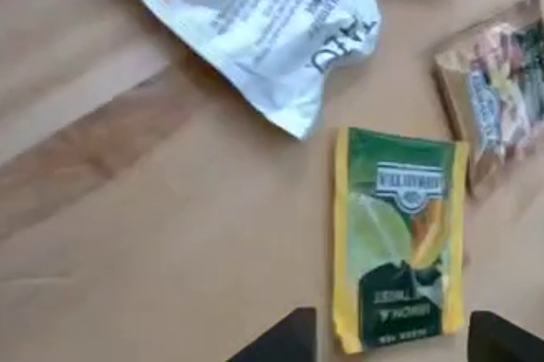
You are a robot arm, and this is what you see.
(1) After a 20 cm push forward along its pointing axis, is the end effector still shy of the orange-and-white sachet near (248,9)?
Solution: no
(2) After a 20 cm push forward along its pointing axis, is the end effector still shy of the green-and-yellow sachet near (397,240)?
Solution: no
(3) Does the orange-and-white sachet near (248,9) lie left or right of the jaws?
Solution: left
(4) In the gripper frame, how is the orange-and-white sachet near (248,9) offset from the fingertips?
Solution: 4.0 cm left, 6.6 cm up, 6.6 cm forward
